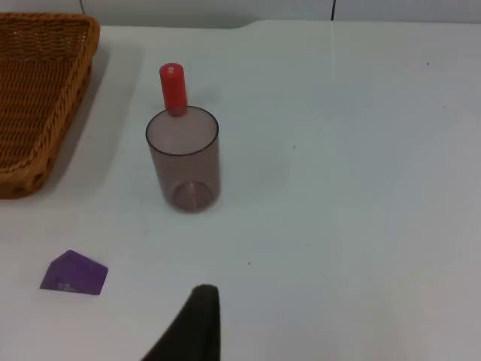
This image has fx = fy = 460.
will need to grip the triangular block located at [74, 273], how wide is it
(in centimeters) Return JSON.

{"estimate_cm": 5.9}

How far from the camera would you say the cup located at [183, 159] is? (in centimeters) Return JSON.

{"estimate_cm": 41.7}

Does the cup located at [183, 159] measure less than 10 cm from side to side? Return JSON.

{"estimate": true}

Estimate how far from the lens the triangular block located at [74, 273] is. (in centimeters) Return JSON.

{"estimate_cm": 44.0}

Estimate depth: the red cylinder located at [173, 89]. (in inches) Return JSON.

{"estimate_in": 22.0}

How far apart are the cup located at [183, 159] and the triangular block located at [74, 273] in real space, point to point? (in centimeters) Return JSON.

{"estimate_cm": 15.3}

